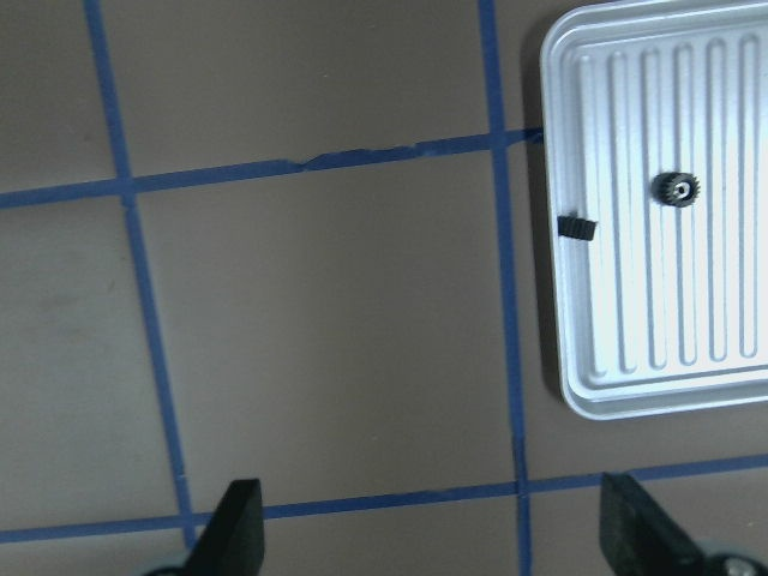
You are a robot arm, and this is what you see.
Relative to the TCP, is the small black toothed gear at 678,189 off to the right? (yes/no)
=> yes
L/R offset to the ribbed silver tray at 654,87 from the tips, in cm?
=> 15.3 cm right
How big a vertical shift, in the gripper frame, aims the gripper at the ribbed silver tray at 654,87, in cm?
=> 16.0 cm up
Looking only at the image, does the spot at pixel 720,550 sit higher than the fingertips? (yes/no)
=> no
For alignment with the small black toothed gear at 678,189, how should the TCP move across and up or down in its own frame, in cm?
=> 17.2 cm right, 9.8 cm up
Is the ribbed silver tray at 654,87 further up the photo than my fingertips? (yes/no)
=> yes
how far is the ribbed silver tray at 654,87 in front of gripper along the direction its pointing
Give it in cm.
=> roughly 20.2 cm
